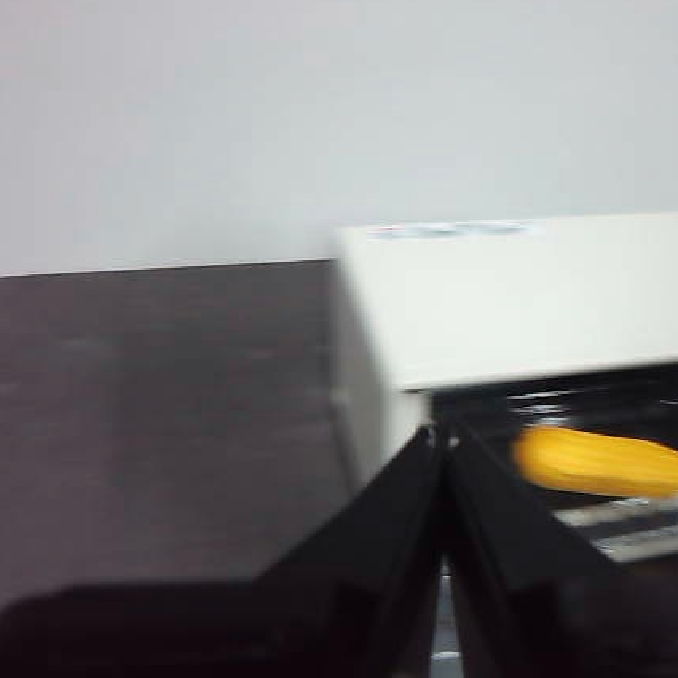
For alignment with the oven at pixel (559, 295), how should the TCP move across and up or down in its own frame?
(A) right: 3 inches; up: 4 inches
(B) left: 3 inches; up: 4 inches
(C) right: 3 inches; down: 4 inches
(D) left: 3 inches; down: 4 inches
(C)
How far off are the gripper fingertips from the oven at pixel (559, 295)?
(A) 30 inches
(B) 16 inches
(B)
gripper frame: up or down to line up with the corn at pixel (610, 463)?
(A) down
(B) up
(A)
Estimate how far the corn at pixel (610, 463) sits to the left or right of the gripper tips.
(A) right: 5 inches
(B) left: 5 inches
(A)
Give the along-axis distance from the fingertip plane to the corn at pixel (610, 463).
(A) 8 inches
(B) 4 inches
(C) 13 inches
(C)
